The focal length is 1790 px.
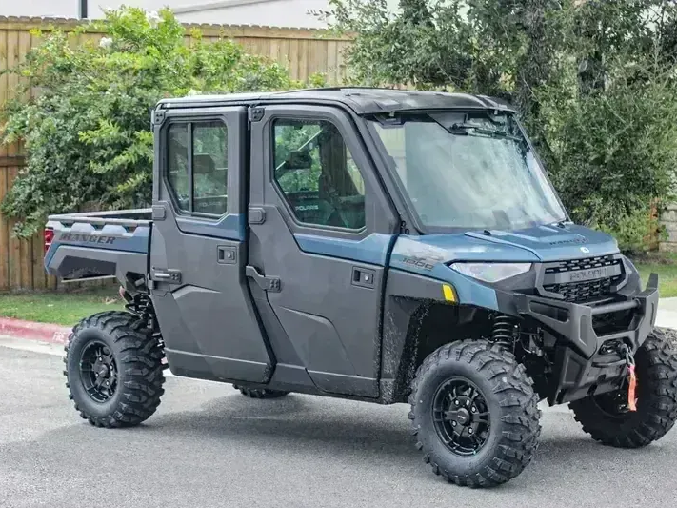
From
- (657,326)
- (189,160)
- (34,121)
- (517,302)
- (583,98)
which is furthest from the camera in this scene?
(34,121)

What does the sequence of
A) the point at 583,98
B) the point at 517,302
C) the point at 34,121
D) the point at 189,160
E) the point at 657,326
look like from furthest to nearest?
the point at 34,121
the point at 657,326
the point at 583,98
the point at 189,160
the point at 517,302

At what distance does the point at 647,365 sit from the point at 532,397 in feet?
5.16

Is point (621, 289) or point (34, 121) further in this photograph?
point (34, 121)

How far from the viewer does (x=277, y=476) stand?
1002 cm

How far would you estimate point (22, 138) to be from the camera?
20.2 m

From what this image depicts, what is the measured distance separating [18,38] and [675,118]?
9.69m

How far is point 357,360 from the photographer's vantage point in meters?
10.2

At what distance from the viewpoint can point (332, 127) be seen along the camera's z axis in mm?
10332

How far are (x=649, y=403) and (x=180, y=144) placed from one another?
3.36 metres

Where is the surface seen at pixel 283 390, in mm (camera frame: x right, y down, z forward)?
(-335, 825, 10857)

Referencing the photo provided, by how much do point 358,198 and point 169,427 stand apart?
2613 mm

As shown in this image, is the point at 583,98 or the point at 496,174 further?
the point at 583,98

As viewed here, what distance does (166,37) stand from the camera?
1996cm

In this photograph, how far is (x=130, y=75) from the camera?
65.2 feet

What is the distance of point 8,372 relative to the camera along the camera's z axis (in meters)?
14.7

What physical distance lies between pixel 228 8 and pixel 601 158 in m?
20.6

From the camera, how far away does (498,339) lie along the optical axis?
9908mm

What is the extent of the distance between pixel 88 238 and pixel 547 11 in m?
3.87

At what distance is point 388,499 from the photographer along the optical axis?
30.6 feet

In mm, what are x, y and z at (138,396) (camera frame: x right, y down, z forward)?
(-1291, 916, 11572)

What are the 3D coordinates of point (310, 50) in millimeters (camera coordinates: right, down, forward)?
(-358, -2631, 23230)
